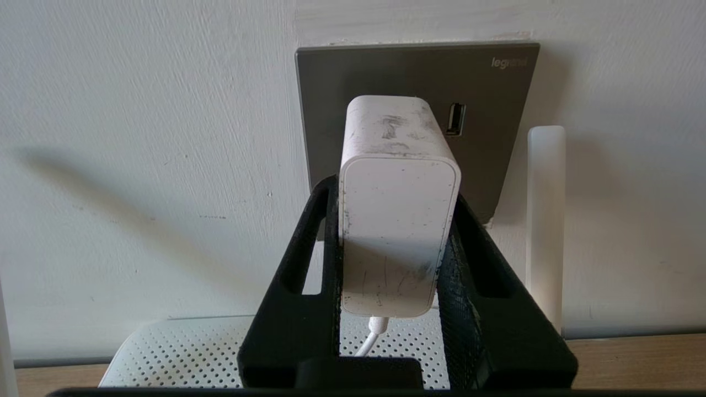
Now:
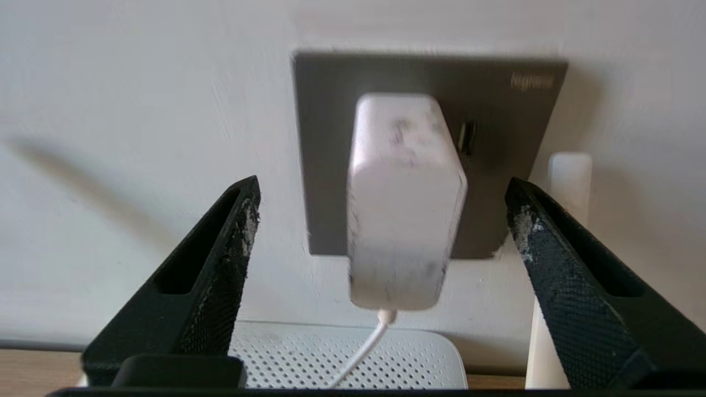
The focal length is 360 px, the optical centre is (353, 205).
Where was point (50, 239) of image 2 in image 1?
[56, 250]
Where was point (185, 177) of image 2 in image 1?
[191, 177]
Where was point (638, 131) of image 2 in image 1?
[603, 102]
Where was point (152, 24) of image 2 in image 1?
[157, 32]
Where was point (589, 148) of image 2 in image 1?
[562, 120]
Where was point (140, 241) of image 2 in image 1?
[148, 244]
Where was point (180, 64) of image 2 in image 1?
[185, 68]
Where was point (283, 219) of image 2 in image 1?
[288, 210]
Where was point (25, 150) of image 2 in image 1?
[30, 163]
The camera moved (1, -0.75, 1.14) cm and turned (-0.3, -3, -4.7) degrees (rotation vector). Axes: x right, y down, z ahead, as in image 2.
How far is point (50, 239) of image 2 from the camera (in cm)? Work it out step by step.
Match in image 1: (56, 250)
Lens distortion: small
Without the rotation = (56, 250) rotated by (0.3, 3, 4.7) degrees = (84, 224)
Disparity in x = 84 − 50 = 34 px
Pixels from centre = 84 − 353 = -269 px
Depth = (focal length × move right − pixels from centre × move ahead) / disparity = (360 × 1 − (-269) × 1.14) / 34 = (360 − (-306.66)) / 34 = 666.66 / 34 = 19.6 cm
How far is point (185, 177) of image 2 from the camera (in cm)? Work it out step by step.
Match in image 1: (191, 177)
Lens distortion: small
Without the rotation = (191, 177) rotated by (0.3, 3, 4.7) degrees = (216, 164)
Disparity in x = 216 − 185 = 31 px
Pixels from centre = 216 − 353 = -137 px
Depth = (focal length × move right − pixels from centre × move ahead) / disparity = (360 × 1 − (-137) × 1.14) / 31 = (360 − (-156.18)) / 31 = 516.18 / 31 = 16.7 cm
